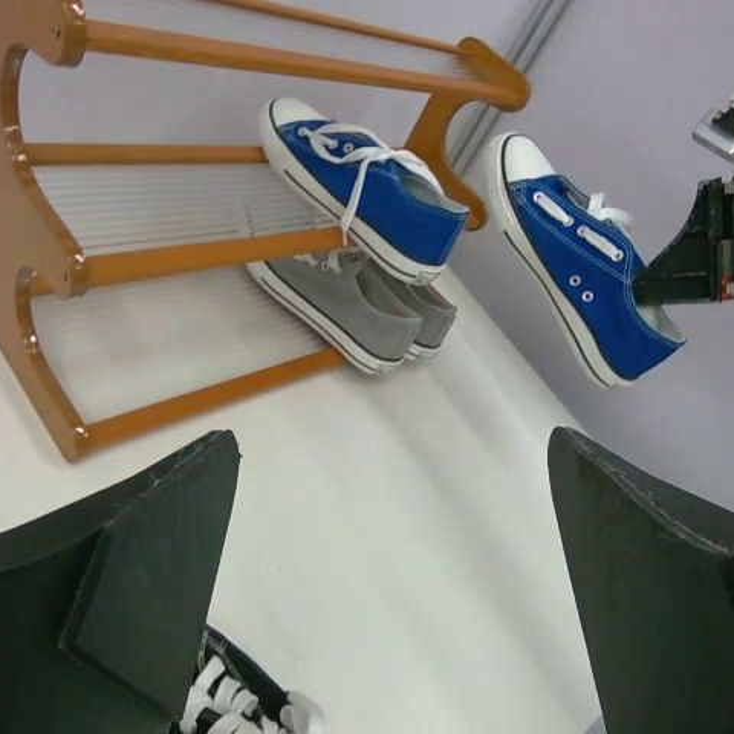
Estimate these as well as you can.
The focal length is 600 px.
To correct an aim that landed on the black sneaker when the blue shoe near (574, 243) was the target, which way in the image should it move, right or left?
right
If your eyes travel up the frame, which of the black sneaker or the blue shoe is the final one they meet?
the blue shoe
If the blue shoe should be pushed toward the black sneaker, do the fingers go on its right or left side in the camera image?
right
